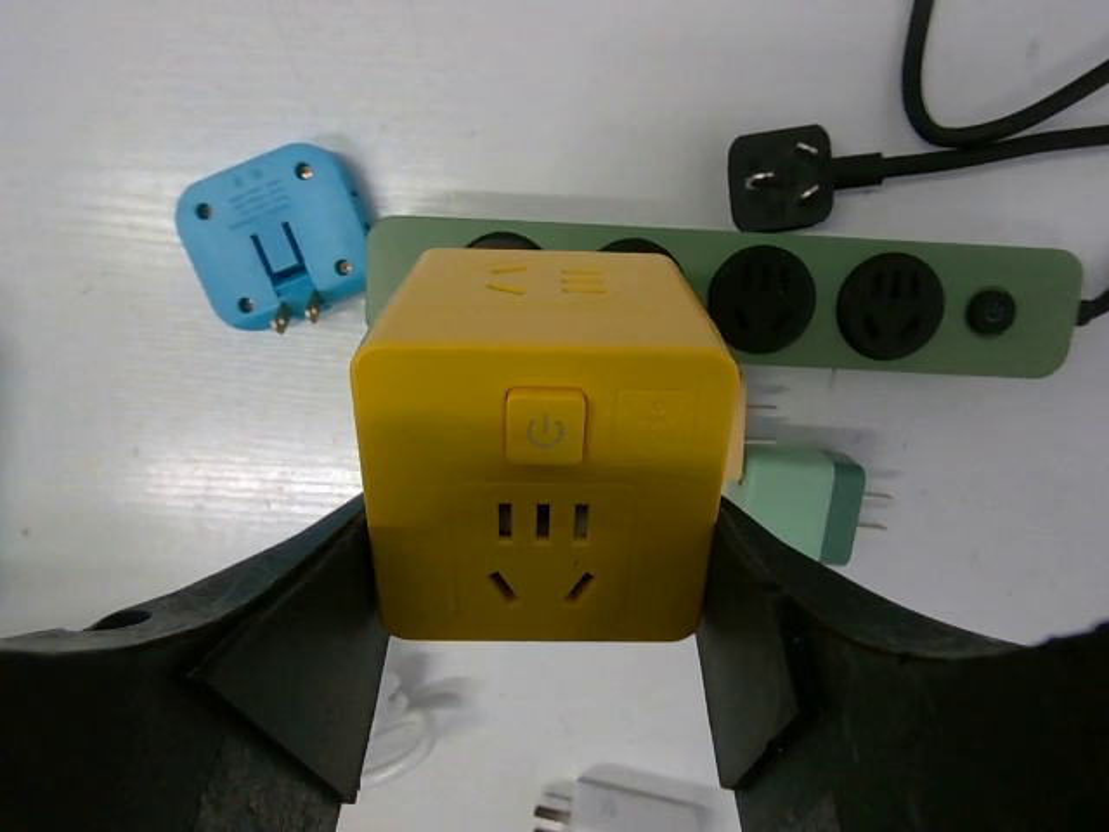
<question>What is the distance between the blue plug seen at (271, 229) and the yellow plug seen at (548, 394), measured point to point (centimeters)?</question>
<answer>18.9 centimeters.</answer>
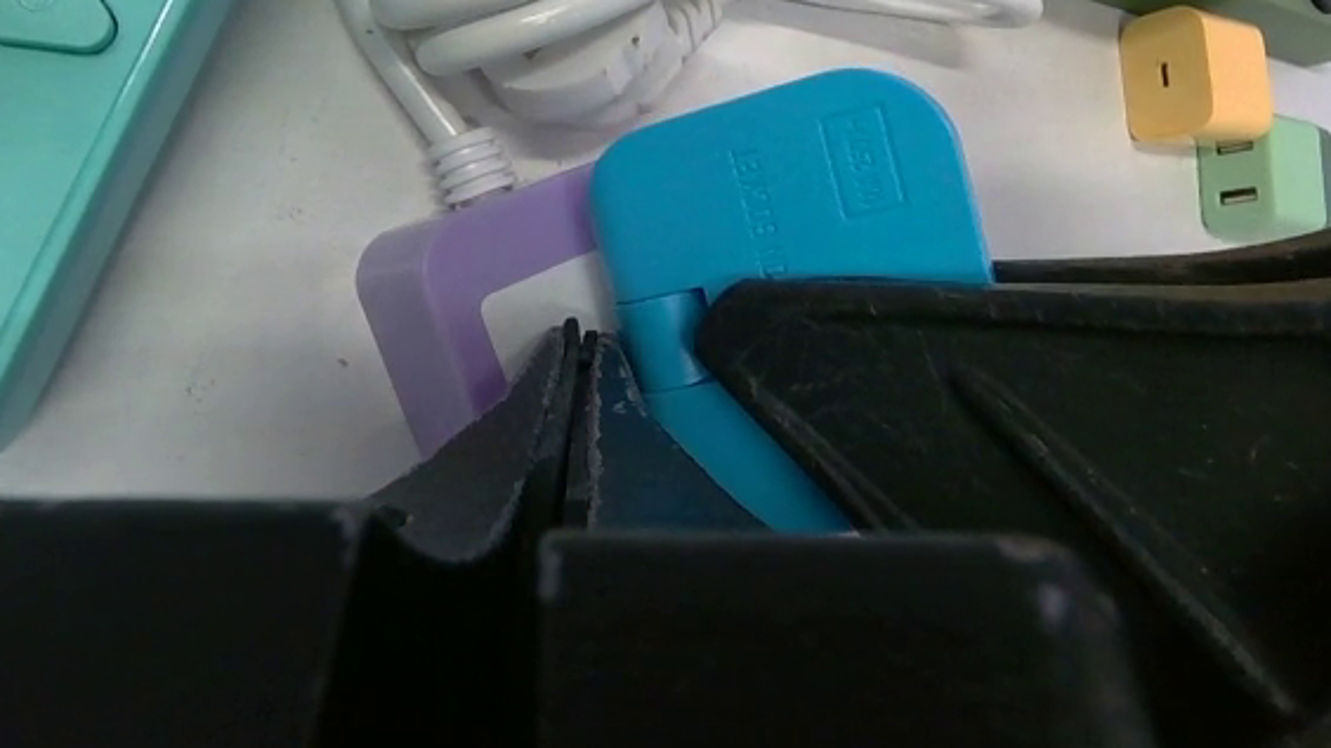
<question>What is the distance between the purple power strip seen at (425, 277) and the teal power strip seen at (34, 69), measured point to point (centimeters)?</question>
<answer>6.1 centimeters.</answer>
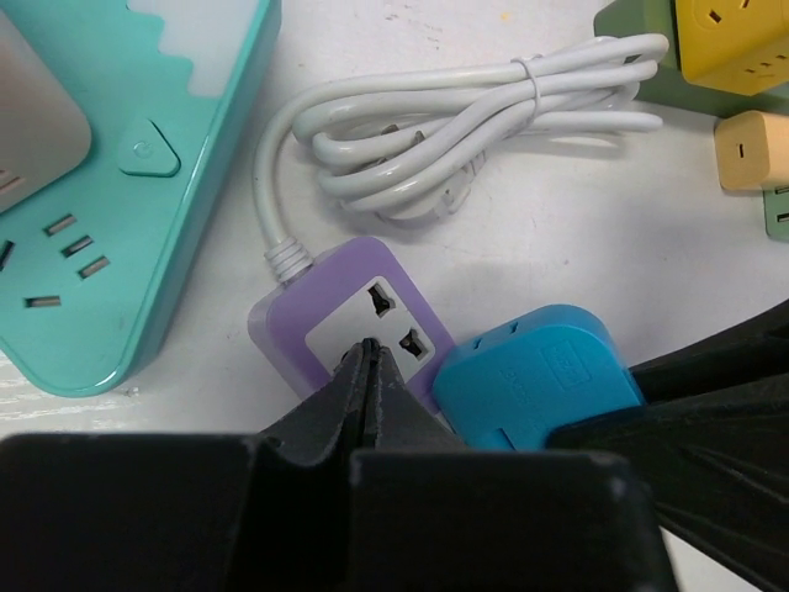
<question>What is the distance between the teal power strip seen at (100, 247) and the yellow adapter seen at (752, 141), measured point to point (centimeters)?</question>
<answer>32.4 centimeters.</answer>
